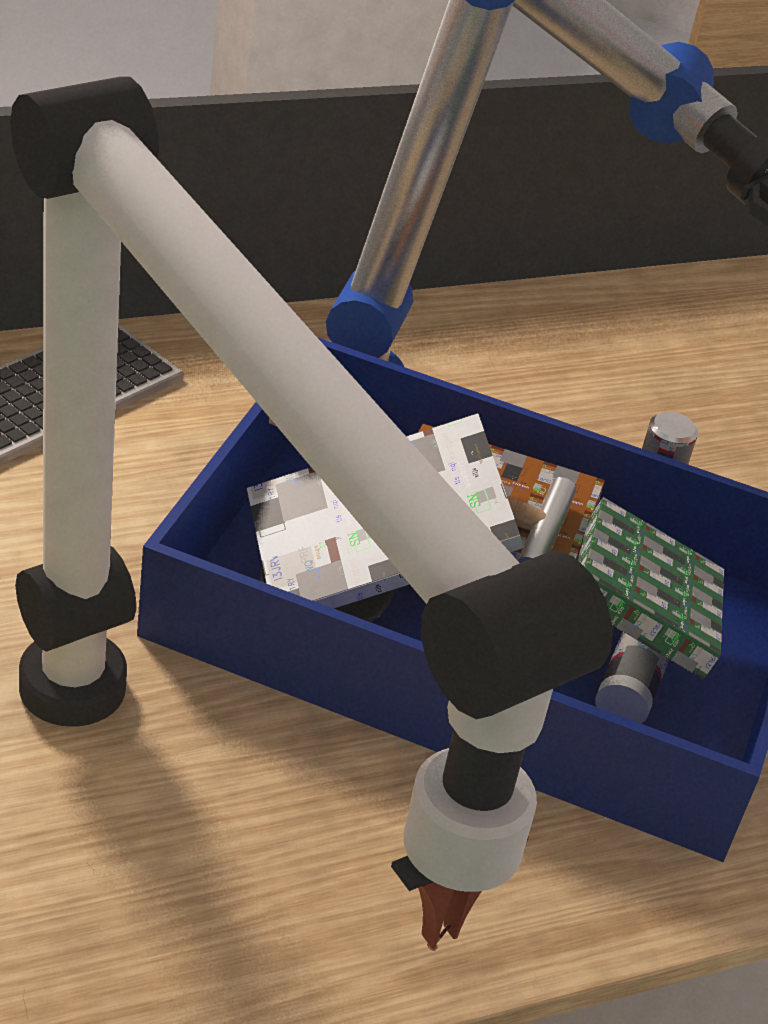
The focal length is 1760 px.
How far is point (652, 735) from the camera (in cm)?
155.7
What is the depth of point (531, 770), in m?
1.64
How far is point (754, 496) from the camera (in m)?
1.84
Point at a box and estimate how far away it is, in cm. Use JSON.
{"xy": [656, 587], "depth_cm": 165.4}
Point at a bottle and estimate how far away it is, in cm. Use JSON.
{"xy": [631, 680], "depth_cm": 169.7}
